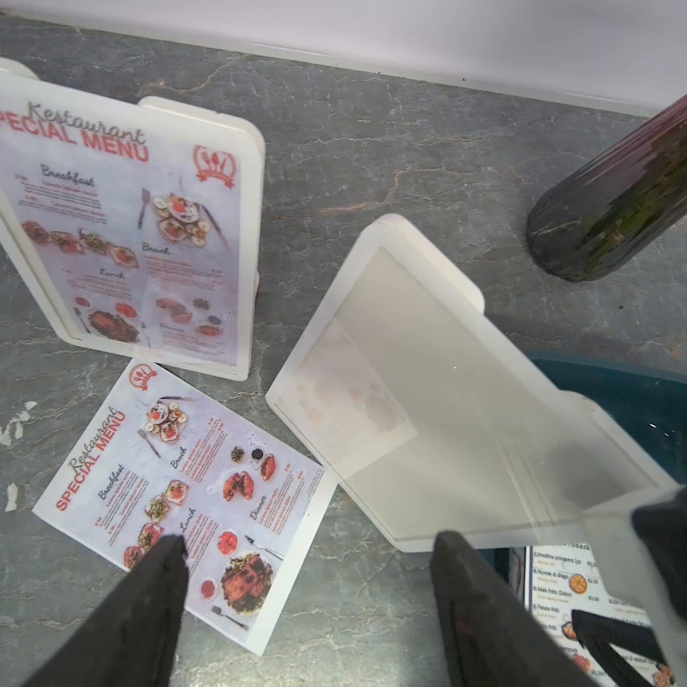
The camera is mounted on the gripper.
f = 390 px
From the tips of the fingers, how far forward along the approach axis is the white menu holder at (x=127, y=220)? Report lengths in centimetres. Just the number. 16.2
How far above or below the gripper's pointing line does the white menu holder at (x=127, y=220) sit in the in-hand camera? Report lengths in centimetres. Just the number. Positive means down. -4.5
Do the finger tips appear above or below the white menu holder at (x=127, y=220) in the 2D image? below
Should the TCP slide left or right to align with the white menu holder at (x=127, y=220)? left
